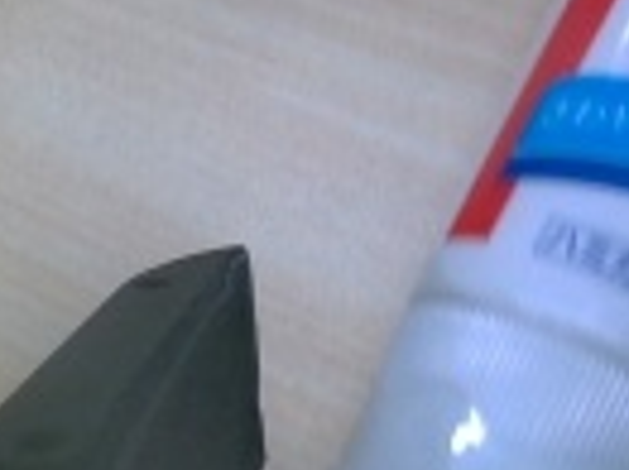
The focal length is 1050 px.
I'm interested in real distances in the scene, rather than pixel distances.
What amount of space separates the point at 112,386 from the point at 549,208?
46 mm

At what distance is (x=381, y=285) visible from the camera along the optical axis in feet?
0.480

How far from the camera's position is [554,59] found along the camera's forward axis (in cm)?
11.4

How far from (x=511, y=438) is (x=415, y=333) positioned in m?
0.016

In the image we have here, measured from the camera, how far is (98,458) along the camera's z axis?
0.068 meters

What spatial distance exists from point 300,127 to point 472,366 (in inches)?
2.69

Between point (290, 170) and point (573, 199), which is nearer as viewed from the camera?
point (573, 199)

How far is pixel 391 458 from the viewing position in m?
0.098

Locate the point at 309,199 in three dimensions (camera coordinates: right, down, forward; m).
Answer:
(0.000, -0.005, 0.153)

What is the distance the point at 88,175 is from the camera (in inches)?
6.43

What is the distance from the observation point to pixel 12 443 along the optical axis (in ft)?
0.229

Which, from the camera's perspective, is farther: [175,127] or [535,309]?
[175,127]

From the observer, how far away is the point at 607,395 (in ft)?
0.305

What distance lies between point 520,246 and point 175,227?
0.227 feet

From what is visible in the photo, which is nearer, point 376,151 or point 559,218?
point 559,218

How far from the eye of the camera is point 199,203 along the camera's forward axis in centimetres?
15.7

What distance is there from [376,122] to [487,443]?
0.070m

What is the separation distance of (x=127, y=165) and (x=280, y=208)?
2.5 cm

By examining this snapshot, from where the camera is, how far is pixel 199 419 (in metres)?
0.084

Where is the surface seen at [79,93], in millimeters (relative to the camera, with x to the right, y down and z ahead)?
(-34, -21, 168)

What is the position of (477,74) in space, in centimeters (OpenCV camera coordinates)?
(2.4, -2.4, 15.2)
